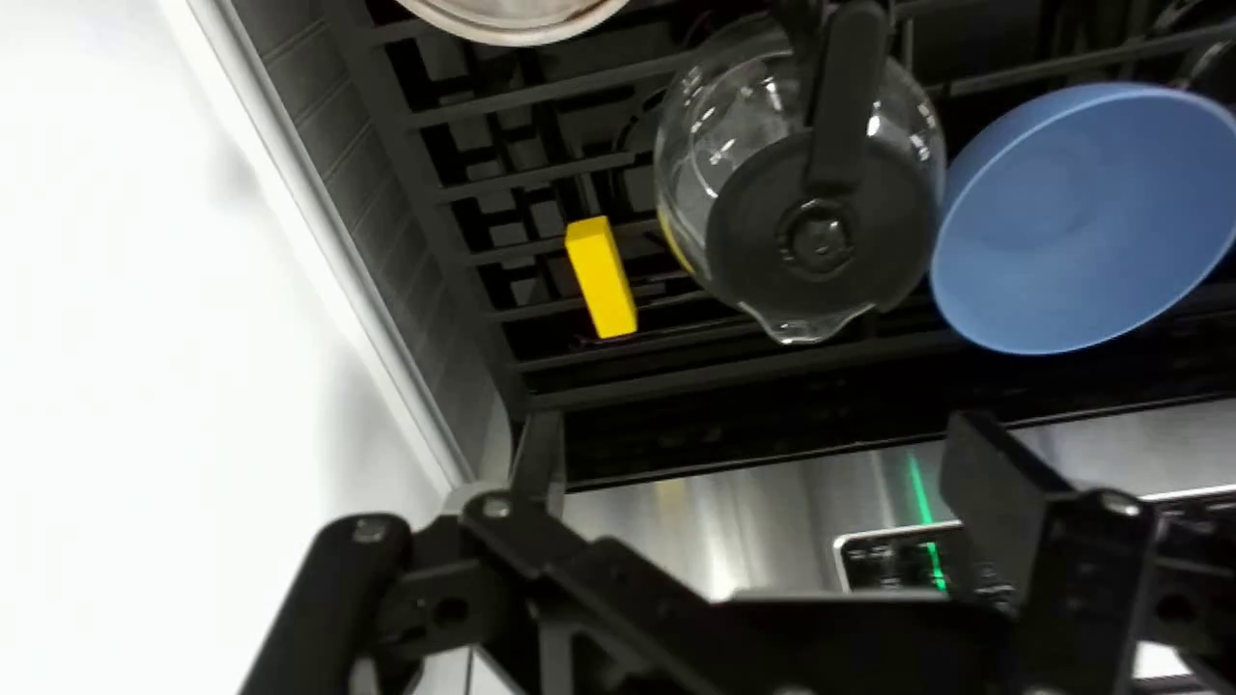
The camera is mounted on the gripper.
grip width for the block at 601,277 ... 3.2 centimeters
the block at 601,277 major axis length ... 8.6 centimeters
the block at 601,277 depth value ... 46.8 centimeters
